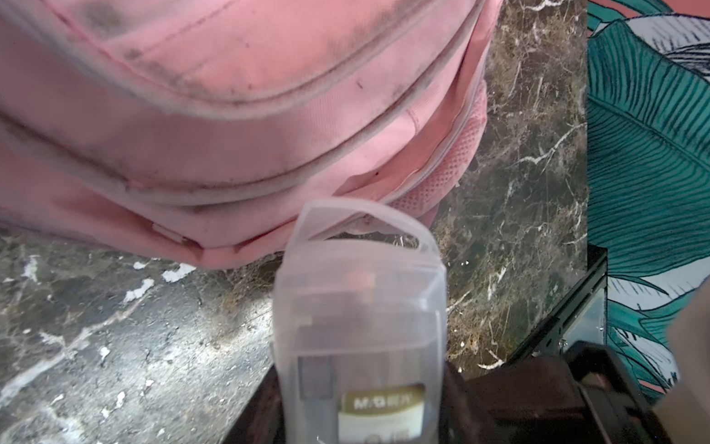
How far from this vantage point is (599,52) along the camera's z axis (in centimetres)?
47.4

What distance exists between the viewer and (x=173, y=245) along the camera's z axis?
108 millimetres

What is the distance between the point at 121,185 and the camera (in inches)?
3.45

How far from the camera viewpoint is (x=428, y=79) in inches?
5.56

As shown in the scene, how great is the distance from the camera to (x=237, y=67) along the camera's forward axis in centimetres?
7.9

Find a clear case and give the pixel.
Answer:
[359,317]

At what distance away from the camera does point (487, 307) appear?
0.35 meters

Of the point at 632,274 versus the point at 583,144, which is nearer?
the point at 583,144

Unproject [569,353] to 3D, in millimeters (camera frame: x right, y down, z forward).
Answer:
(89, 50, 128)

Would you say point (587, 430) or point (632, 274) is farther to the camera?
point (632, 274)

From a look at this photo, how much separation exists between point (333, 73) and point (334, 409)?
84 mm

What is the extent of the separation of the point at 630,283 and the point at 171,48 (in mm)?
736

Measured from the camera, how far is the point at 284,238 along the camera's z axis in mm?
129

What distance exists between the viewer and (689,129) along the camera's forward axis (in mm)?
425

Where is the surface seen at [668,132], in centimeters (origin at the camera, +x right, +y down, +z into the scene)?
(47.1, -12.7, 44.3)

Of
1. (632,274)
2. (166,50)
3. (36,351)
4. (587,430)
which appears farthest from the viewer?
(632,274)

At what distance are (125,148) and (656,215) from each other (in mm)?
683

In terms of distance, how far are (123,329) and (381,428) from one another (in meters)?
0.14
